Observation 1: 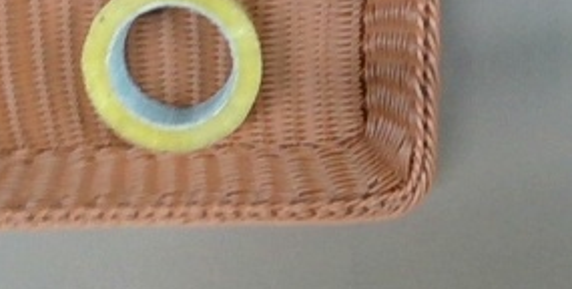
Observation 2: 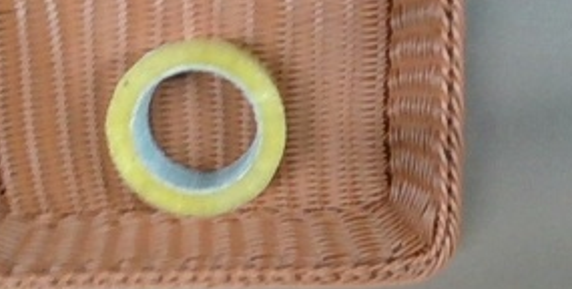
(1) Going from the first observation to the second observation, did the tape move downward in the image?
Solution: yes
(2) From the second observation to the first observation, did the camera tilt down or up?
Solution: down
